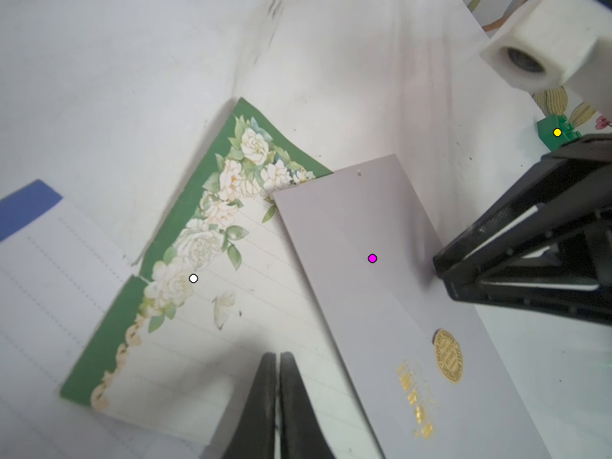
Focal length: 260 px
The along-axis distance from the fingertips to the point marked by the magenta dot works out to 5 cm.
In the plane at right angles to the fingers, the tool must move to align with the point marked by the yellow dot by 35 cm to the right and 4 cm up.
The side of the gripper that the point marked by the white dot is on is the left.
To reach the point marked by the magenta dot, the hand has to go right.
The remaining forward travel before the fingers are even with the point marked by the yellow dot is 27 cm.
